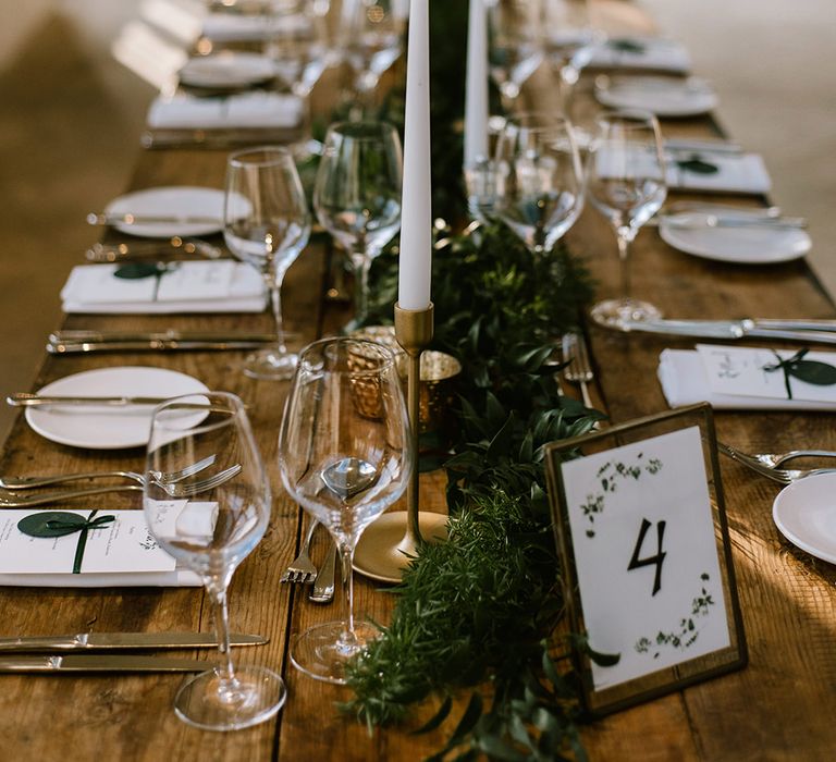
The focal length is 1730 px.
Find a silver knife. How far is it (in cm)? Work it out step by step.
Pixel: (158, 335)
Opposite edges: (49, 335), (275, 335)
Apparent size = 275 − 49 = 226 px
Physical size ≈ 20.5 cm
Distance = focal length × physical size / apparent size = 1730 × 20.5 / 226 = 156.9 cm
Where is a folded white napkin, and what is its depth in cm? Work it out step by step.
Pixel: (166, 289)
Opposite edges: (61, 291), (263, 286)
Apparent size = √((263 − 61)² + (291 − 286)²) = 202 px
Physical size ≈ 19.5 cm
Distance = focal length × physical size / apparent size = 1730 × 19.5 / 202 = 167.0 cm
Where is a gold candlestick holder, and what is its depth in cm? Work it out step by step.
Pixel: (410, 521)
Opposite edges: (391, 580), (421, 310)
Apparent size = √((421 − 391)² + (580 − 310)²) = 272 px
Physical size ≈ 19.2 cm
Distance = focal length × physical size / apparent size = 1730 × 19.2 / 272 = 122.1 cm
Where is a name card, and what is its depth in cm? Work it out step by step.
Pixel: (646, 557)
Opposite edges: (637, 422), (656, 695)
Apparent size = √((656 − 637)² + (695 − 422)²) = 274 px
Physical size ≈ 17.5 cm
Distance = focal length × physical size / apparent size = 1730 × 17.5 / 274 = 110.5 cm
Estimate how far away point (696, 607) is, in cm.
112.5
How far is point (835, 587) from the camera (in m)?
1.22
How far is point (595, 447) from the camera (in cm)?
108.9
